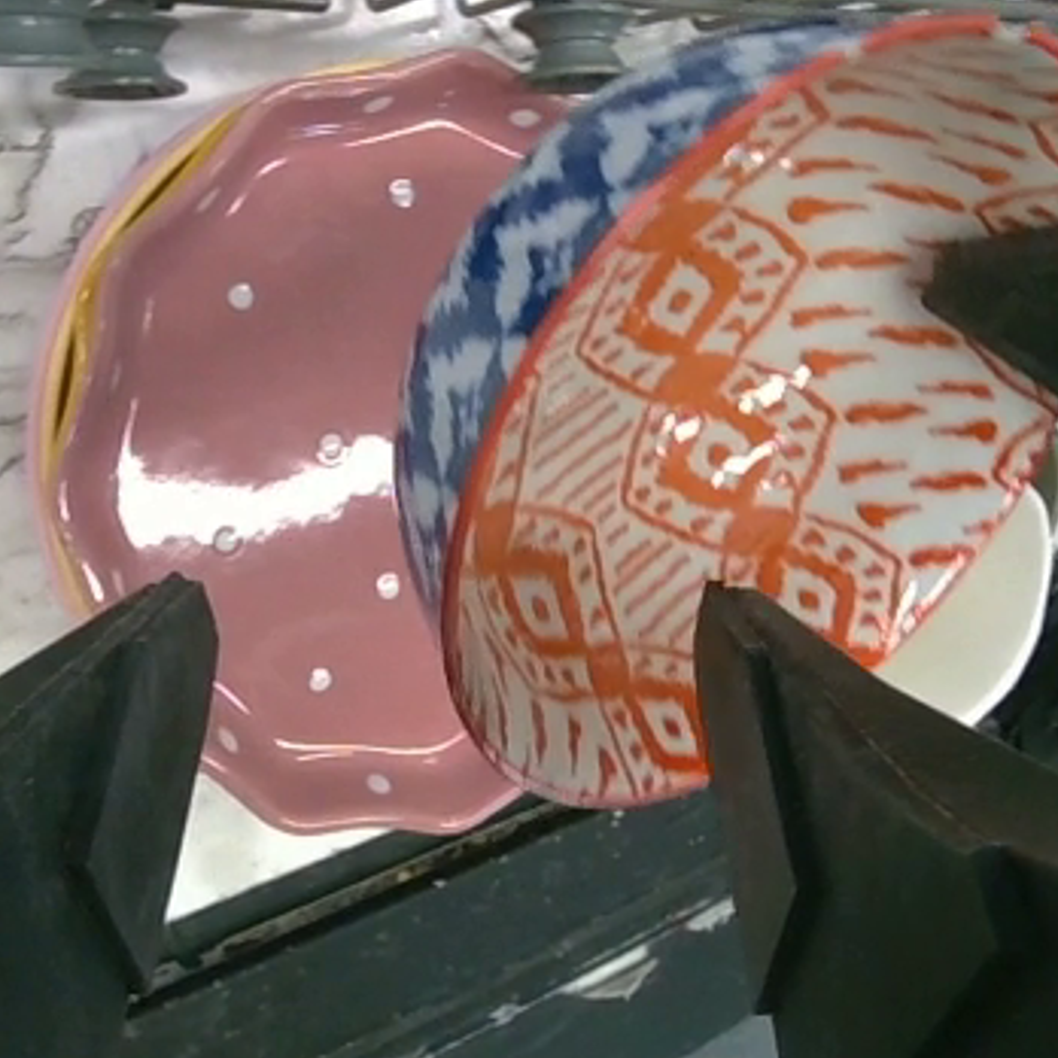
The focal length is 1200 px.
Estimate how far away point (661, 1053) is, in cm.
47.2
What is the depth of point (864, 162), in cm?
17.8
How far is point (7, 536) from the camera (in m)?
0.306
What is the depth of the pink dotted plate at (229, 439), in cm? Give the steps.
Actual span ≈ 17.4 cm
Opposite edges: (272, 821), (322, 78)
Span in pixels = √((322 − 272)² + (821 − 78)²) = 745 px
Depth = focal length × actual span ÷ span in pixels = 1200 × 17.4 ÷ 745 = 28.0 cm
